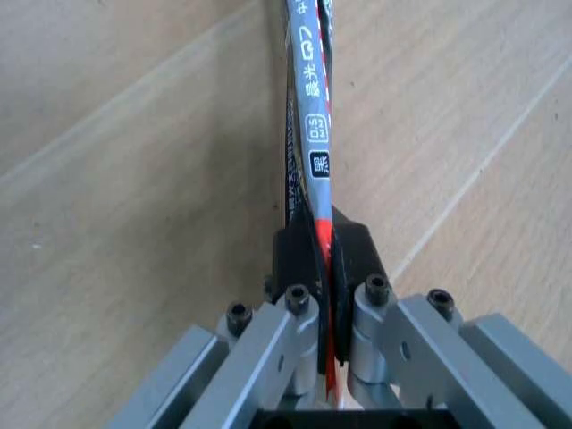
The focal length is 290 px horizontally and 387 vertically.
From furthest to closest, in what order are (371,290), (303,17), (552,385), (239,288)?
(239,288) > (303,17) > (371,290) > (552,385)

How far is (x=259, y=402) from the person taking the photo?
0.214 feet

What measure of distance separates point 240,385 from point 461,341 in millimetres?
51

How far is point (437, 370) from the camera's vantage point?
0.213 ft

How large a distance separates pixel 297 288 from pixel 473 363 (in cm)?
4.6

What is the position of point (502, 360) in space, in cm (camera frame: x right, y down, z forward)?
(5.1, 2.5, 6.7)

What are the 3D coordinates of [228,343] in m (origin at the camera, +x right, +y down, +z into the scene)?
(-0.015, 0.026, 0.078)

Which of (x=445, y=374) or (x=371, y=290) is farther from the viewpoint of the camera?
(x=371, y=290)

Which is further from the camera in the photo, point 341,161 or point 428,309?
point 341,161

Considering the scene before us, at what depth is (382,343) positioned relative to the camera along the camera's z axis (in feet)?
0.280

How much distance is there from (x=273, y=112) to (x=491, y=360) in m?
0.135

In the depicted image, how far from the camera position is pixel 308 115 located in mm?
113

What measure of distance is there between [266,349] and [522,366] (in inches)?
2.26

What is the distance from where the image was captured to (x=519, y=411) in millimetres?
54

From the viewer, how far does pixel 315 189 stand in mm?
110

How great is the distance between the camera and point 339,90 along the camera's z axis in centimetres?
17.4

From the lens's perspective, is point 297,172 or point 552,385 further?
point 297,172

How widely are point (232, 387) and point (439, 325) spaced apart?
51 mm

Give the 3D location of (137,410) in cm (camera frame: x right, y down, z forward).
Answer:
(-3.1, 3.0, 6.0)

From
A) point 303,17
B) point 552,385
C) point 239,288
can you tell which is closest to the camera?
point 552,385

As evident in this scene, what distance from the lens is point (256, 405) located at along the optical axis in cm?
6.4

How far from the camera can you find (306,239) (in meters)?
0.108

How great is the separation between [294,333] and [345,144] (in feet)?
0.362
